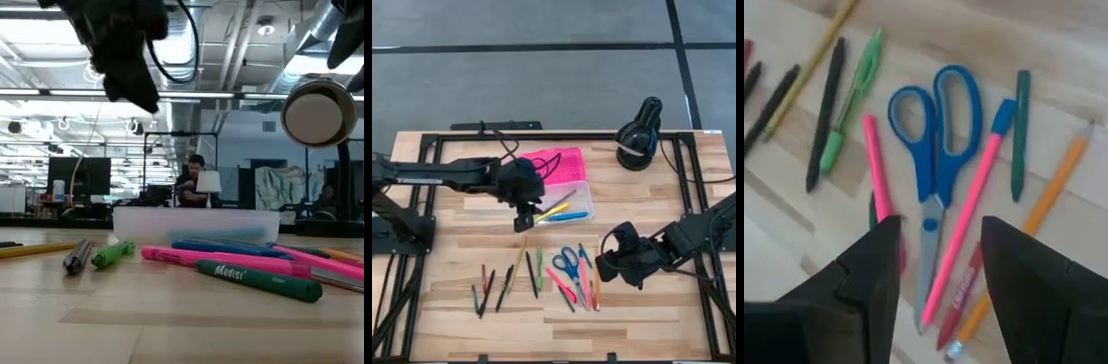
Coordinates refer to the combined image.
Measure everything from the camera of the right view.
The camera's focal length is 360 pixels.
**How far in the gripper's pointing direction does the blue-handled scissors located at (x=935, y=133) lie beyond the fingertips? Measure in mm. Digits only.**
166

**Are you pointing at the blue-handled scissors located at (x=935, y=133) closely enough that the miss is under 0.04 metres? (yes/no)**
yes

